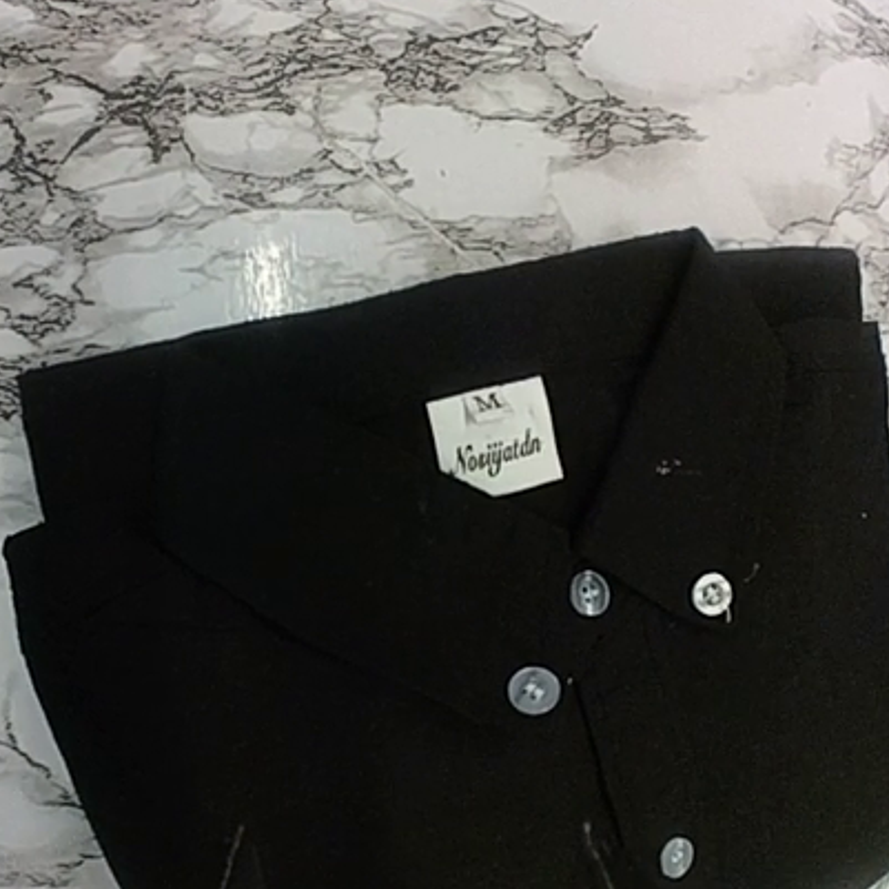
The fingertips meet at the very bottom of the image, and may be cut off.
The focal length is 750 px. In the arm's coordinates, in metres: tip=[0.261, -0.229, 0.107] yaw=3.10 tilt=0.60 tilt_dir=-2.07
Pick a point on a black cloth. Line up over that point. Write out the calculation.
Black cloth: at (278, 617)
Spot straight below the gripper: (326, 754)
Error right in the picture ~ -0.010 m
Error up in the picture ~ 0.032 m
Picture right, in the arm's axes = (cos(yaw), sin(yaw)) = (cos(3.10), sin(3.10)) = (-0.999, 0.042)
Picture up, in the arm's axes = (-sin(yaw), cos(yaw)) = (-0.042, -0.999)
Move = error right * picture right + error up * picture up = -0.010 * (-0.999, 0.042) + 0.032 * (-0.042, -0.999) = (0.009, -0.032) m
New position = tip + move = (0.261, -0.229) + (0.009, -0.032) = (0.270, -0.261) m
Length of the move = sqrt(0.009**2 + (-0.032)**2) = 0.033 m
Lined up before moving (within 0.02 m)? 0.033 >= 0.02, so no
